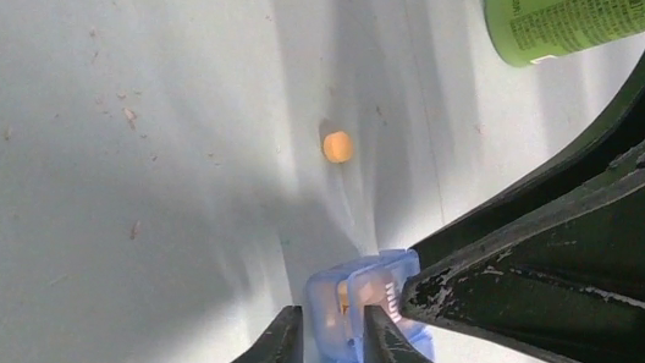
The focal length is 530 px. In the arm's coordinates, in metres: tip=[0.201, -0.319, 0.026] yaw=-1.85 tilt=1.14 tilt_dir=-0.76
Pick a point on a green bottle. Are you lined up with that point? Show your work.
Green bottle: at (564, 6)
Where the gripper would land, going straight down: (281, 319)
Gap right in the image ≈ 0.127 m
Gap up in the image ≈ 0.134 m
Image right, in the arm's axes = (cos(yaw), sin(yaw)) = (cos(-1.85), sin(-1.85)) = (-0.276, -0.961)
Image up, in the arm's axes = (-sin(yaw), cos(yaw)) = (0.961, -0.276)
Move = gap right × image right + gap up × image up = 0.127 × (-0.276, -0.961) + 0.134 × (0.961, -0.276) = (0.094, -0.159) m
Target = tip + move = (0.201, -0.319) + (0.094, -0.159) = (0.295, -0.478) m
Length of the move = √(0.094² + (-0.159)²) = 0.185 m
Lined up (within 0.02 m)? 0.185 ≥ 0.02, so no
